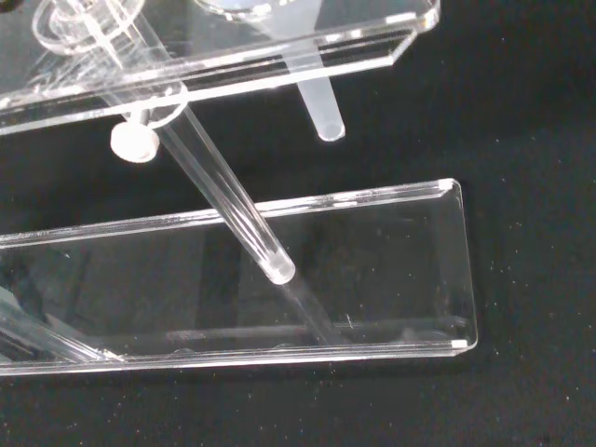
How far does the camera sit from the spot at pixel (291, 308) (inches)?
12.0 inches

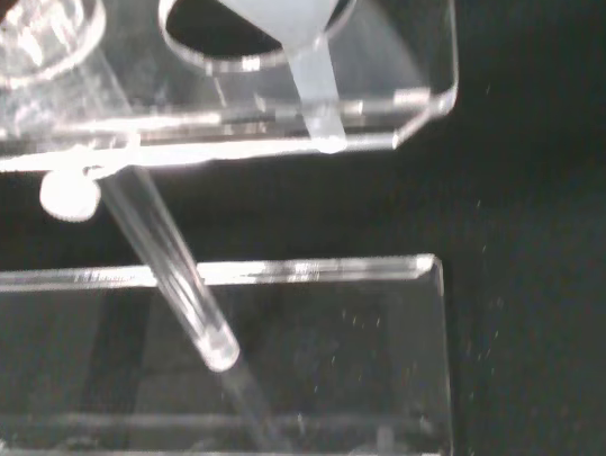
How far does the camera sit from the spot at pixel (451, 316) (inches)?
12.2 inches

